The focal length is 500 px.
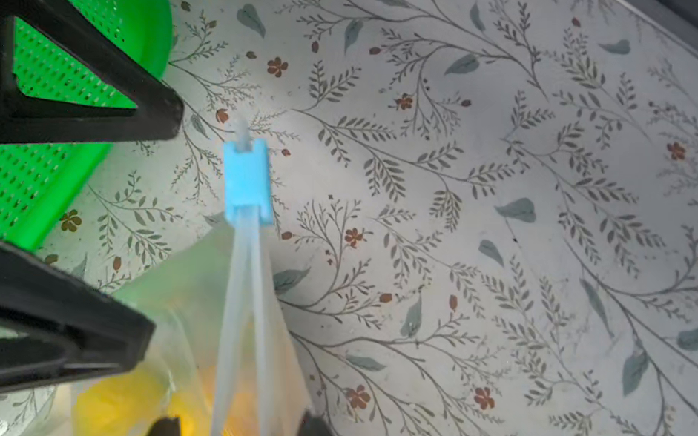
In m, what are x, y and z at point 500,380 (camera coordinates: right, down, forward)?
(0.102, 0.107, 0.406)

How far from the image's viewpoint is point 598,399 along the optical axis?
420 mm

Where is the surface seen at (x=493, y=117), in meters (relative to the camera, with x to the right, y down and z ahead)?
(0.112, -0.079, 0.437)

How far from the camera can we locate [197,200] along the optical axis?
37.0 centimetres

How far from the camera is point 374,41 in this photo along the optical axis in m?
0.42

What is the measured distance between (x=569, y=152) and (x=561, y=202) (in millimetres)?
40

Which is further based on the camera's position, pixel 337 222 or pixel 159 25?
pixel 337 222

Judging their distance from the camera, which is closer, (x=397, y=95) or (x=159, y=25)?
(x=159, y=25)

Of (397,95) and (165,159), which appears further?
(397,95)

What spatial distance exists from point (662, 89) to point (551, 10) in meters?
0.11

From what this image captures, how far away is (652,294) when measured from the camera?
44.3cm

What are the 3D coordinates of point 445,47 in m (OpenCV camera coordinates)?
(0.077, -0.137, 0.437)

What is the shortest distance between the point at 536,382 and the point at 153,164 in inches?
12.59

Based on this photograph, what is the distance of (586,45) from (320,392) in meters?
0.35

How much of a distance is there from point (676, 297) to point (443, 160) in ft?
0.64

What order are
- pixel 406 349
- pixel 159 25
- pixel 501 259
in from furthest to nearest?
1. pixel 501 259
2. pixel 406 349
3. pixel 159 25

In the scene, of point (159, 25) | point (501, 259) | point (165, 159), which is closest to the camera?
point (159, 25)

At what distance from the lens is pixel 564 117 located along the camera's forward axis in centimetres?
45.1

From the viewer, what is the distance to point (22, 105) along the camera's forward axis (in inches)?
6.10

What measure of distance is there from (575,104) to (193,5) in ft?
1.07

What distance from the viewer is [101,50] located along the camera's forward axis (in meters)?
0.14

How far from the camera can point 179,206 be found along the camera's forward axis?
0.37 meters

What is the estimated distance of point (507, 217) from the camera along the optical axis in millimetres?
426
